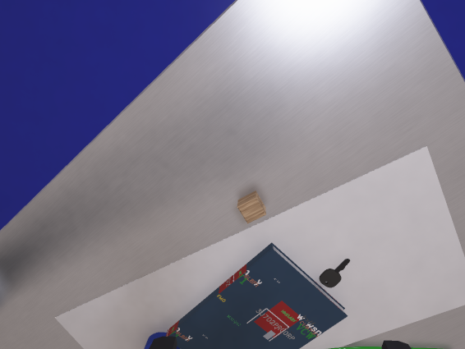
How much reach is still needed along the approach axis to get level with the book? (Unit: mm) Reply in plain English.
Around 224 mm to go.

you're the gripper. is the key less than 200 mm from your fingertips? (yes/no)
no

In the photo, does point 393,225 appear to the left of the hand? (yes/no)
no

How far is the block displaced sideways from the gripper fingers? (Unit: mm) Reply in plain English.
Something like 6 mm left.

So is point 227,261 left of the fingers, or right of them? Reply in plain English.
Going by the photo, left.

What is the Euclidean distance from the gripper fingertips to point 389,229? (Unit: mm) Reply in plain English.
approx 328 mm

